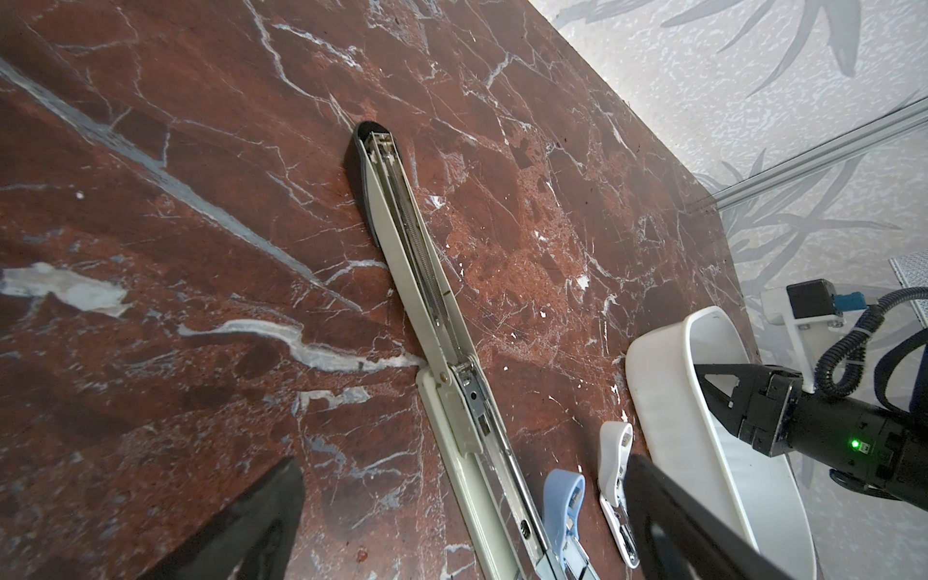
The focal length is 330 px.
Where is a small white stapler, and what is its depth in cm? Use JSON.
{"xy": [615, 452], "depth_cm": 22.4}
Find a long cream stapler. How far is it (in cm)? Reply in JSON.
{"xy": [431, 301], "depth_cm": 18.3}
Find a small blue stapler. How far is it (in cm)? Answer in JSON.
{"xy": [562, 501], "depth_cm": 17.6}
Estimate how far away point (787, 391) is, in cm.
27.1
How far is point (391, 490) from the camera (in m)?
0.166
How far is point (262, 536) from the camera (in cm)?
7.8
